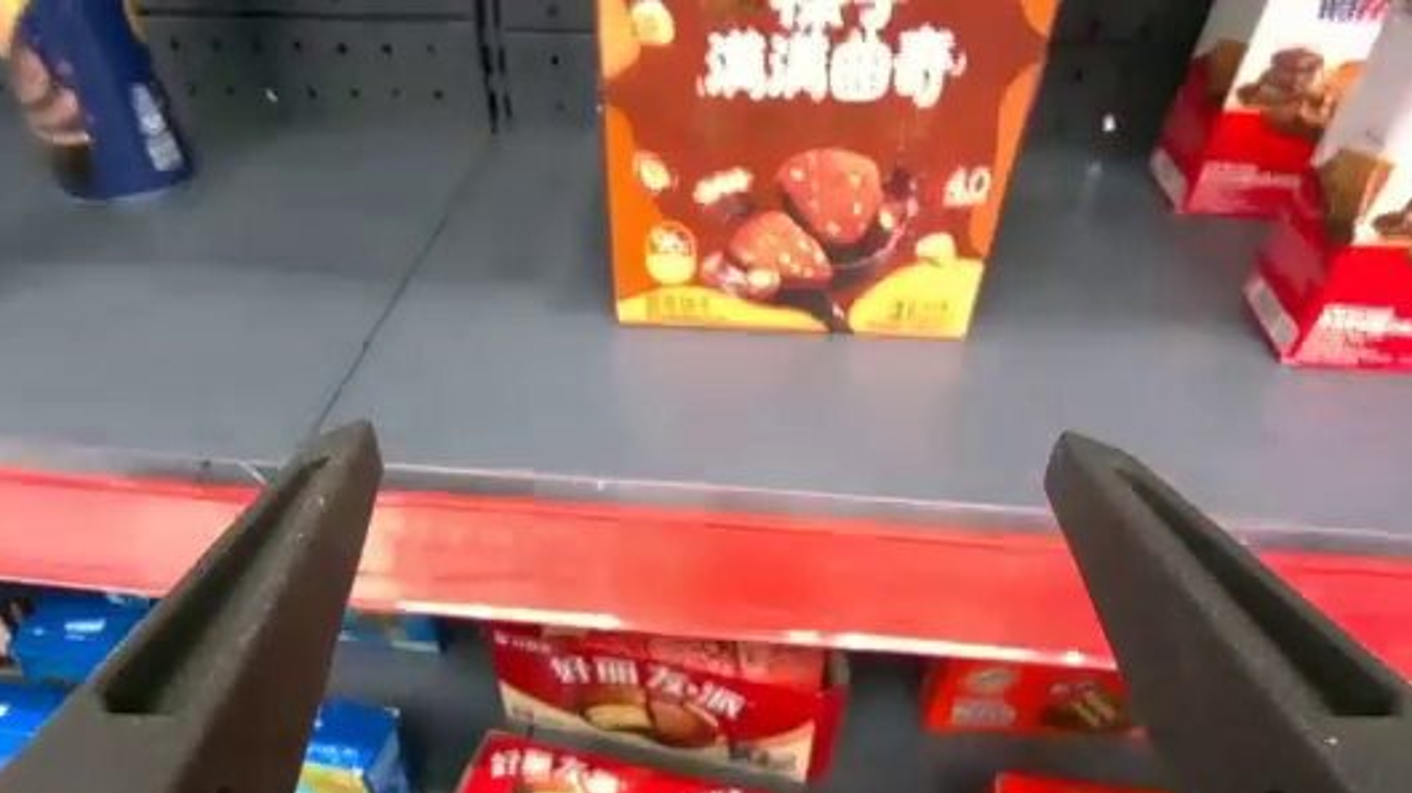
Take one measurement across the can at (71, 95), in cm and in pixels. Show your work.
Real span ≈ 5.9 cm
Endpoints: (24, 114), (151, 63)
Span in pixels = √((151 - 24)² + (114 - 63)²) = 137 px
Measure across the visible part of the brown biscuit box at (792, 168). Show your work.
Real span ≈ 13.2 cm
Endpoints: (609, 168), (1010, 168)
Span in pixels = 1010 - 609 = 401 px
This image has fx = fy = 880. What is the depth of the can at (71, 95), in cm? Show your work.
Depth = focal length × real span / span in pixels = 880 × 5.9 / 137 = 37.9 cm
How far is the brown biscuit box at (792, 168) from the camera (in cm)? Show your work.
Depth = focal length × real span / span in pixels = 880 × 13.2 / 401 = 29.0 cm
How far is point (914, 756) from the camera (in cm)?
64.6
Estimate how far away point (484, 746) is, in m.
0.537
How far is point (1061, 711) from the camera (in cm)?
64.9
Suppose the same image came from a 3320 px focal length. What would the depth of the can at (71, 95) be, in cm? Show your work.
Depth = focal length × real span / span in pixels = 3320 × 5.9 / 137 = 143.0 cm
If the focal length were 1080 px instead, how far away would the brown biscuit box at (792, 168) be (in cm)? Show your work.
Depth = focal length × real span / span in pixels = 1080 × 13.2 / 401 = 35.6 cm
